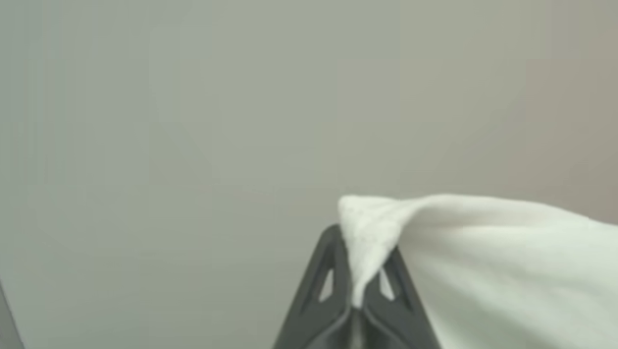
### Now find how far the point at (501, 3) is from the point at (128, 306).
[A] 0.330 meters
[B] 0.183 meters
[A] 0.330 meters

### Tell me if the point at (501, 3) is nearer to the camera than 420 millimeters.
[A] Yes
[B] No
[A] Yes

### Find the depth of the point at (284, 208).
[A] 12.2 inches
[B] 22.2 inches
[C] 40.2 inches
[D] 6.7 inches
[A] 12.2 inches

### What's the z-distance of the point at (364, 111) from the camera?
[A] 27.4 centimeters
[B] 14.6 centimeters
[A] 27.4 centimeters

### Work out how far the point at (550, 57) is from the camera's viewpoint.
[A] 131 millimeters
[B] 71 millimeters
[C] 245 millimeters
[C] 245 millimeters

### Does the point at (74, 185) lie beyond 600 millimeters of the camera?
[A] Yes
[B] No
[B] No

